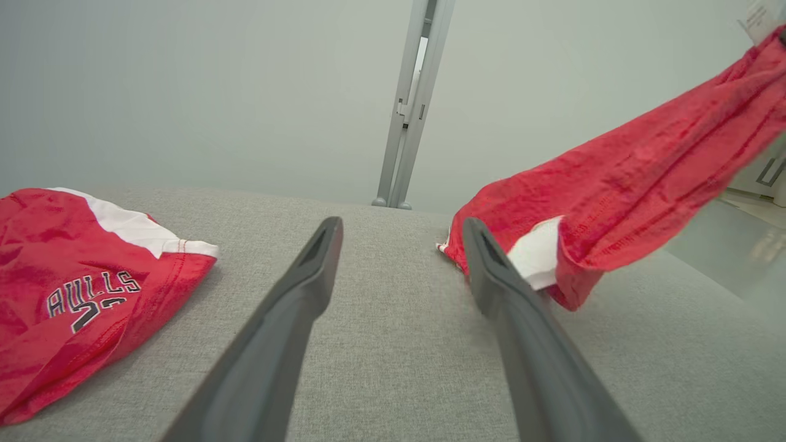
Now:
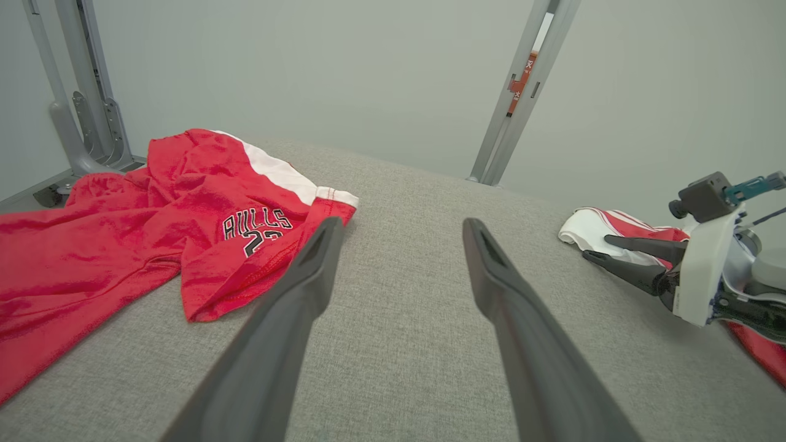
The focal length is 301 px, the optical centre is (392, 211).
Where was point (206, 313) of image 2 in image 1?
[17, 412]
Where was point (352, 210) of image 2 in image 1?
[211, 260]
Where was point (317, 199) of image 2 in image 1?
[164, 254]
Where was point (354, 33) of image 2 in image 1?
[234, 67]
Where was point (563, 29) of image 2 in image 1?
[438, 51]
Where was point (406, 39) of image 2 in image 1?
[290, 71]
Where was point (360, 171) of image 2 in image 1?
[239, 211]
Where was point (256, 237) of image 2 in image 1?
[90, 309]
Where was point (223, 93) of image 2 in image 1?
[91, 139]
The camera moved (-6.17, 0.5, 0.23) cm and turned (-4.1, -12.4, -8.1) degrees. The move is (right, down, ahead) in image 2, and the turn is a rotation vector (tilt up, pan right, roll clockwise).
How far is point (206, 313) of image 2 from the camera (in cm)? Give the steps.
Same point in image 1: (17, 412)
Lens distortion: too large to triangulate
Estimated depth ≈ 19.8 cm
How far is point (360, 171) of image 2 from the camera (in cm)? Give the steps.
Same point in image 1: (239, 211)
Lens distortion: small
With the camera's turn undone = (239, 211) rotated by (4.1, 12.4, 8.1) degrees = (316, 175)
Disparity in x = 316 - 360 = -44 px
Pixels from centre = 316 - 392 = -76 px
Depth = (focal length · move right - pixels from centre · move ahead) / disparity = (301 · (-6.17) - (-76) · 0.23) / (-44) = (-1857.17 - (-17.48)) / (-44) = -1839.69 / (-44) = 41.8 cm
